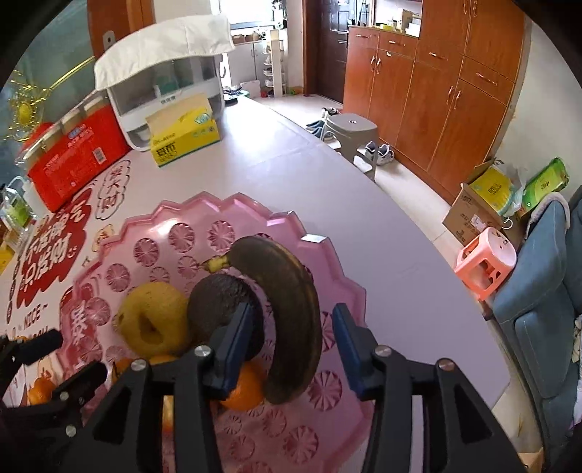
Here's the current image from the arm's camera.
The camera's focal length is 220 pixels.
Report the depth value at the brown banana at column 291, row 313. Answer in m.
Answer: It's 0.134 m away.
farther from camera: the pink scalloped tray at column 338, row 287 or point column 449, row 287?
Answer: The farther one is point column 449, row 287.
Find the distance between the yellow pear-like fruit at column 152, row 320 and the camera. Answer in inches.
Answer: About 5.4 in.
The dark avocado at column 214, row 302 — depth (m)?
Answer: Close to 0.143 m.
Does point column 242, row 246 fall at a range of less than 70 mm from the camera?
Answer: No
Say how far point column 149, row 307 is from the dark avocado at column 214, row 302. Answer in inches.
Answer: roughly 2.2 in
